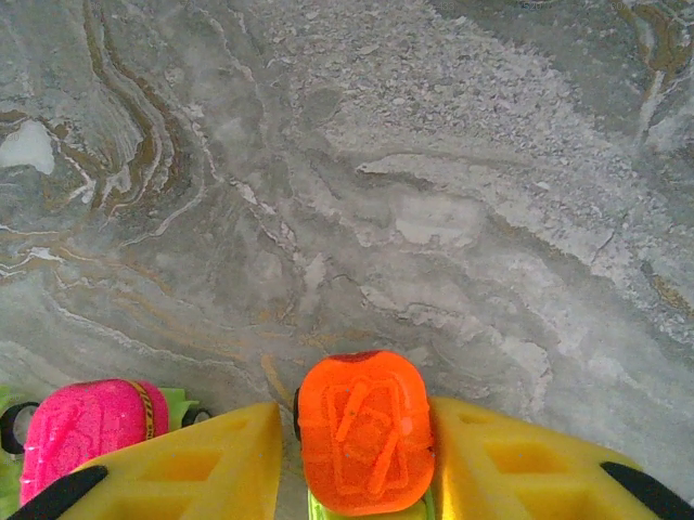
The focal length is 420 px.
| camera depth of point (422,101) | 126 mm. |
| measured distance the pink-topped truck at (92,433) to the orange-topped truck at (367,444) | 55 mm. |
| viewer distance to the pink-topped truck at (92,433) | 83 mm. |
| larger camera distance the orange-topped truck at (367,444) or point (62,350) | Point (62,350). |
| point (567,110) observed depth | 121 mm. |
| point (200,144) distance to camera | 131 mm. |
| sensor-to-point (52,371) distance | 122 mm. |
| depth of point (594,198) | 115 mm. |
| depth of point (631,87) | 120 mm. |
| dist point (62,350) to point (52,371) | 6 mm. |
